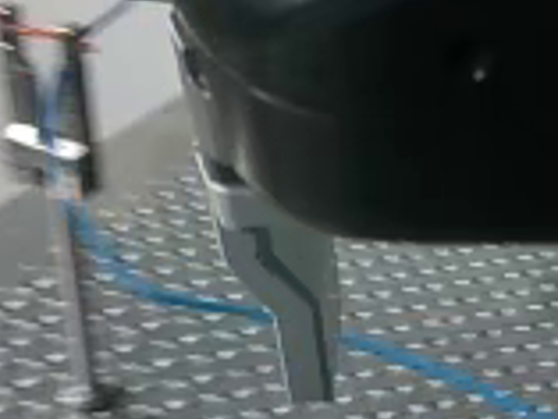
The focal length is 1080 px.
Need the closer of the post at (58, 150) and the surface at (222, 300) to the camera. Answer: the post at (58, 150)
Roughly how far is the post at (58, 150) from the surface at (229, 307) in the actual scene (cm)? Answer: 15.3 cm
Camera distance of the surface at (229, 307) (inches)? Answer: 20.6 in
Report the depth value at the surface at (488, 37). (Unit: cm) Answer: 7.8 cm
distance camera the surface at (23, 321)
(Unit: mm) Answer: 514 mm
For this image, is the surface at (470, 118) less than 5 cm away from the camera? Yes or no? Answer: no
